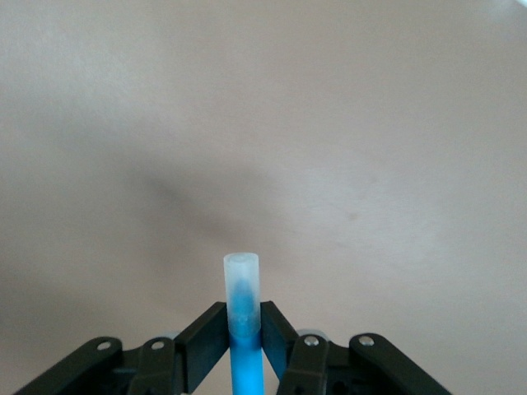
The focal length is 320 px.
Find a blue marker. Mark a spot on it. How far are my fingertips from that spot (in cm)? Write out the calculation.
Where the fingertips would meet: pixel (244, 314), depth ≈ 16.4 cm
Blue marker: pixel (242, 273), depth ≈ 13.9 cm
Ahead = object depth - fingertip depth = 13.9 - 16.4 = -2.5 cm
Right of the fingertips ≈ 0.1 cm
Down from the fingertips ≈ -2.7 cm
Distance = sqrt(ahead^2 + right^2 + down^2) = sqrt((-2.5)^2 + 0.1^2 + (-2.7)^2) = 3.7 cm
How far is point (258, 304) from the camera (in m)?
0.144
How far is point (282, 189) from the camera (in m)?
0.348
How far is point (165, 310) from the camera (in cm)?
35.4
